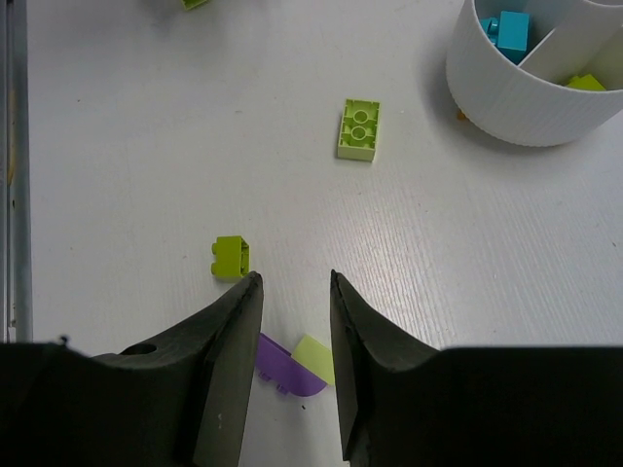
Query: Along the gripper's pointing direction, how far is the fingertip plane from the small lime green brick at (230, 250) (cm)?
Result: I'd say 9.6 centimeters.
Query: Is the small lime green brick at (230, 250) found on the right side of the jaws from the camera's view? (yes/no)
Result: No.
